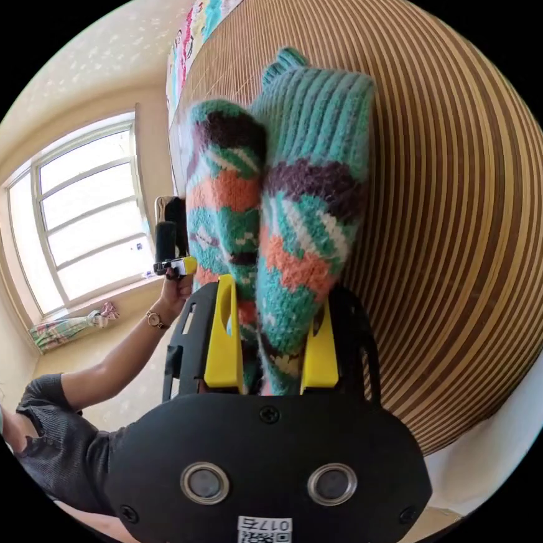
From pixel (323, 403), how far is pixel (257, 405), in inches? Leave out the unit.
0.8
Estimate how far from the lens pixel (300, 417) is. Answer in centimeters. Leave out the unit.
4.1
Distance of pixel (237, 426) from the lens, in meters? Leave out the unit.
0.038
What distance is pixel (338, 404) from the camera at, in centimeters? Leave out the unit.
4.3
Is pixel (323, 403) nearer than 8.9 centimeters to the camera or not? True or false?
True.
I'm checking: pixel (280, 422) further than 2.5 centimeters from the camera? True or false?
True.
